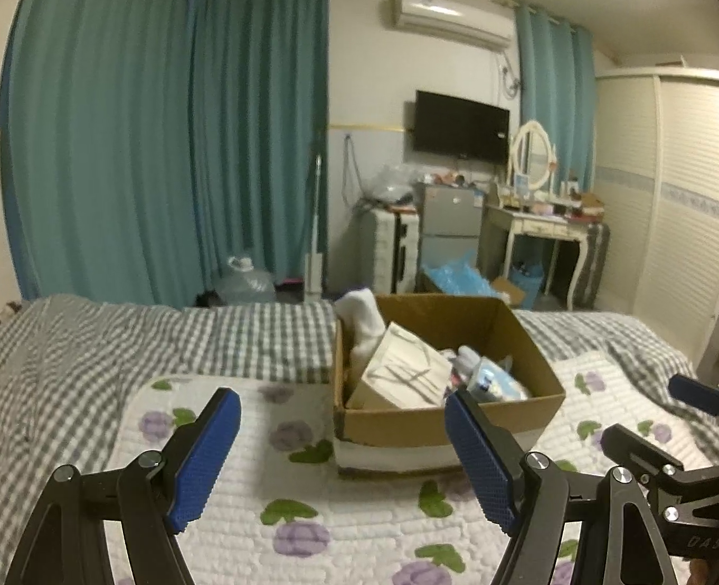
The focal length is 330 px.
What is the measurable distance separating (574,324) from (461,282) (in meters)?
1.048

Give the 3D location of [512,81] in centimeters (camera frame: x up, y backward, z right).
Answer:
(159.5, -187.9, 117.5)

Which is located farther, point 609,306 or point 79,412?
point 609,306

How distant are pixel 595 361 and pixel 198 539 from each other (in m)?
0.607

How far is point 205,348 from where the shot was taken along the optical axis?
0.453 m

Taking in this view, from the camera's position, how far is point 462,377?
32.8cm

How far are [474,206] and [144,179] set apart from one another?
182.5 cm

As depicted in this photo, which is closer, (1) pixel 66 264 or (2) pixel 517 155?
(1) pixel 66 264

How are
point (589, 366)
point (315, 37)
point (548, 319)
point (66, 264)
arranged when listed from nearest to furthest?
point (589, 366), point (548, 319), point (66, 264), point (315, 37)

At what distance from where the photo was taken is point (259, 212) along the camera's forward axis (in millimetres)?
2102

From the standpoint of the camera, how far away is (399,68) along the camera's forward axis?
1.795m

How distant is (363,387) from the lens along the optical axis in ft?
0.865

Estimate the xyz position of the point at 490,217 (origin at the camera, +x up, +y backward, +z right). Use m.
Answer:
(0.529, -2.117, 0.916)

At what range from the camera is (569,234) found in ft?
6.239

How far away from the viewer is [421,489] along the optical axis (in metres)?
0.275

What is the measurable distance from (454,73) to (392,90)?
1.579 ft

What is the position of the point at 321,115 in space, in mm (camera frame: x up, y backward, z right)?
(1163, -1908, -230)

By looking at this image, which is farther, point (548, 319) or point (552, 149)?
point (552, 149)

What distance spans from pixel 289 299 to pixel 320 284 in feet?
0.770

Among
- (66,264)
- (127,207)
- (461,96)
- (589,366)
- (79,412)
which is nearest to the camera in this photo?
(79,412)

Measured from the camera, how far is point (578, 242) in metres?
1.990

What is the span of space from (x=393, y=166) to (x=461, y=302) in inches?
68.41

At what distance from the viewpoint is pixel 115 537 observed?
16.8cm
